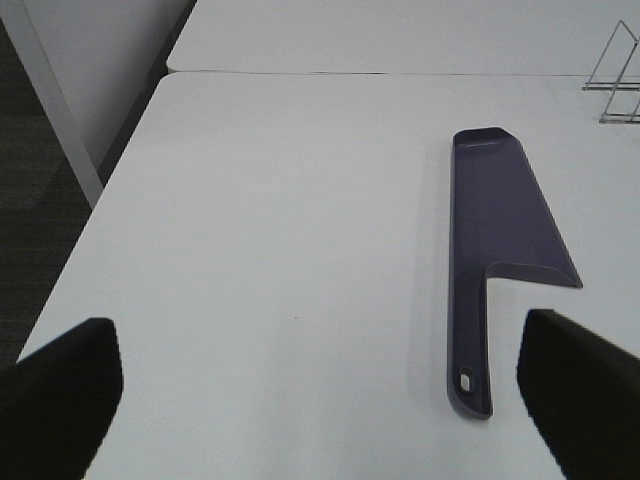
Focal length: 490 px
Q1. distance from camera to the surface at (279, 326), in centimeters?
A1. around 42.7 centimeters

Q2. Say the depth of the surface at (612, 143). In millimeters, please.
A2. around 581 millimeters

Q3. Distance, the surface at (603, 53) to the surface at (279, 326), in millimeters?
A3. around 574 millimeters

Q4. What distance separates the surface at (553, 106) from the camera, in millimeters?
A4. around 627 millimeters

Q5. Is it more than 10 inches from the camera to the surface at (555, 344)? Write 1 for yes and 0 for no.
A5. 0

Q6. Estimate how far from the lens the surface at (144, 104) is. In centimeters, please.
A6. around 74.9 centimeters

